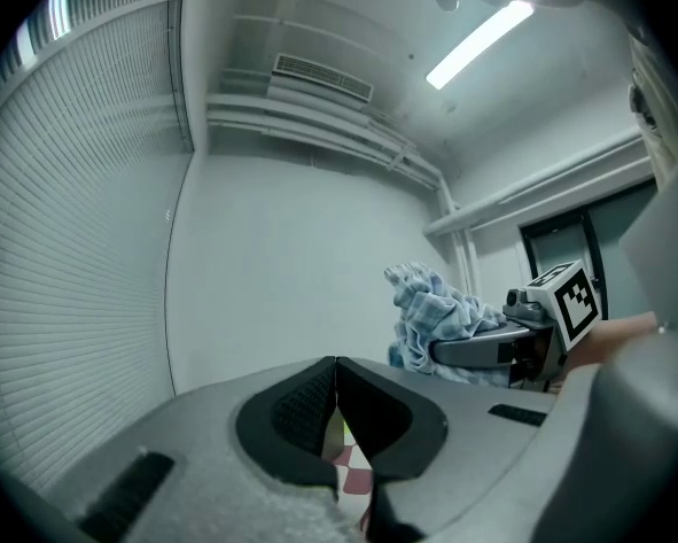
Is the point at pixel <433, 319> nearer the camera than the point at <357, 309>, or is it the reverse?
The point at pixel <433, 319>
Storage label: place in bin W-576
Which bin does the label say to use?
Bin W-576
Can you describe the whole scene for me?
A gripper with dark fingers fills the foreground of a plain room with white walls, window blinds on the left and pipes running near the ceiling. On the right, a second gripper with a black-and-white marker holds up a bunched cloth. A bright strip light shines overhead, and a dark-framed door or window is at the far right.
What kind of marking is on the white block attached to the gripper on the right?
It has a black-and-white square pattern, like a coded marker.
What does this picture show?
It is a wide-angle view from a gripper in a pale room, with another handheld gripper holding a crumpled cloth on the right.
